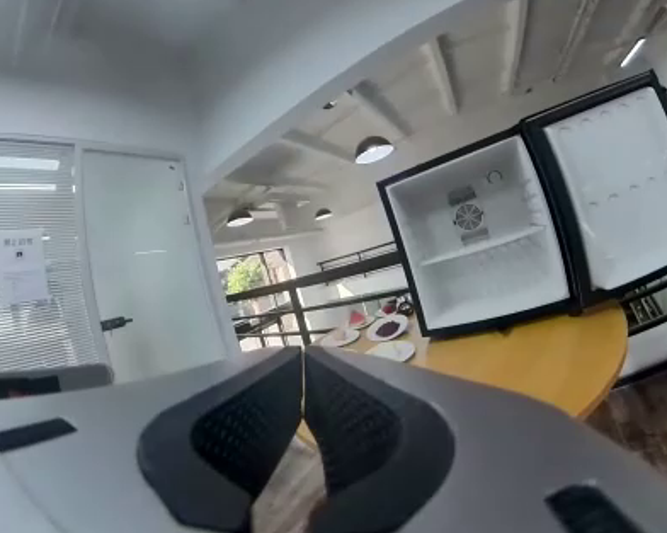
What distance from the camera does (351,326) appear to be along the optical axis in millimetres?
1048

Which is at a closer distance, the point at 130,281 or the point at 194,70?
the point at 130,281

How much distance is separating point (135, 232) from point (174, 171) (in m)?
0.677

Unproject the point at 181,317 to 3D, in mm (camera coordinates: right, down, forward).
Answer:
(-1131, 417, 1755)

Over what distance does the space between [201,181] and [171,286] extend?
3.281 ft

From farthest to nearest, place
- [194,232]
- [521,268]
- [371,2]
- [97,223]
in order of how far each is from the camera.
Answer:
1. [194,232]
2. [97,223]
3. [371,2]
4. [521,268]

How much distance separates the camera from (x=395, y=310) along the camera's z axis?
108.2 centimetres

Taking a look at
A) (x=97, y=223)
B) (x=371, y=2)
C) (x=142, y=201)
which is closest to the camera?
(x=371, y=2)

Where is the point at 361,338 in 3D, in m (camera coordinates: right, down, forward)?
(0.100, 0.251, 0.911)

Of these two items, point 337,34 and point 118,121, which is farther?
point 118,121

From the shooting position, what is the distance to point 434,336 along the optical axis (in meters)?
0.731

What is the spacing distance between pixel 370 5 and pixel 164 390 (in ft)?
6.195

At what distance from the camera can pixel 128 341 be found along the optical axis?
4.588 ft

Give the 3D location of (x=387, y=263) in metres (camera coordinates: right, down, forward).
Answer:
(0.301, -0.016, 1.452)

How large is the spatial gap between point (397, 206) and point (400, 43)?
116.7 cm

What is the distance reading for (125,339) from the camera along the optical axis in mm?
1382

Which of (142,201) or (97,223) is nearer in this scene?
(97,223)

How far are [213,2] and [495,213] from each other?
2.663 metres

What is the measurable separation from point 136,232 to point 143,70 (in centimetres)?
163.6

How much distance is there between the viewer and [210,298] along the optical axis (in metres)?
1.975

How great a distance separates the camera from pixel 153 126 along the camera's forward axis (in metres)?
1.712

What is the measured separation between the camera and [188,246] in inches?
74.70

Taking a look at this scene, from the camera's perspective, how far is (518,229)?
0.697 m
